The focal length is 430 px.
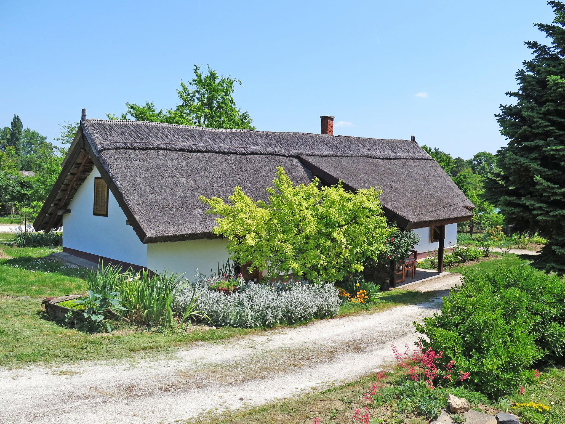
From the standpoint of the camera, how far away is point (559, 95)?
1125 centimetres

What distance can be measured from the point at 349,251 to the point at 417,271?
8.43m

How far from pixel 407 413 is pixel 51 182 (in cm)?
2699

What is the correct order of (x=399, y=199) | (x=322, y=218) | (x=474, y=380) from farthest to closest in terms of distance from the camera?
(x=399, y=199) > (x=322, y=218) > (x=474, y=380)

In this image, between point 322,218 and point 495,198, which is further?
point 495,198

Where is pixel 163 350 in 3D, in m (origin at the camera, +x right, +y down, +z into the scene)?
(-2.13, 2.48, 7.66)

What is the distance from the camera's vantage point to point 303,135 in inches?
810

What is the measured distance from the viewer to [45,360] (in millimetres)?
6883

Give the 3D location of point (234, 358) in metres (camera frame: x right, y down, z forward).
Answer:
(-0.84, 2.55, 7.43)

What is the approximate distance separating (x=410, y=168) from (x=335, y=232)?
13127mm

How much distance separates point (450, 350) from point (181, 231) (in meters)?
7.68

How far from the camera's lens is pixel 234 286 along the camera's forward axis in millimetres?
10516

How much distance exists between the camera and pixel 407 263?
15.9 metres

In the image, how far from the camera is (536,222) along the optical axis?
12.1 m

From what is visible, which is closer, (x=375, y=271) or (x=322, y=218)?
(x=322, y=218)

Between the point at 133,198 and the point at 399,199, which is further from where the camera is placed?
the point at 399,199

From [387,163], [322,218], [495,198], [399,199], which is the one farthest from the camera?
[387,163]

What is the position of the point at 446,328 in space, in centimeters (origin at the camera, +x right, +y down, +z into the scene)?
(254, 181, 666)

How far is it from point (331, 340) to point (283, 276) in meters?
5.24

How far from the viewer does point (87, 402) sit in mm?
5555

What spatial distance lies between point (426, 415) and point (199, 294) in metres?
5.77

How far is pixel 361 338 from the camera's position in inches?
357

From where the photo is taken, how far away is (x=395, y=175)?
64.2ft
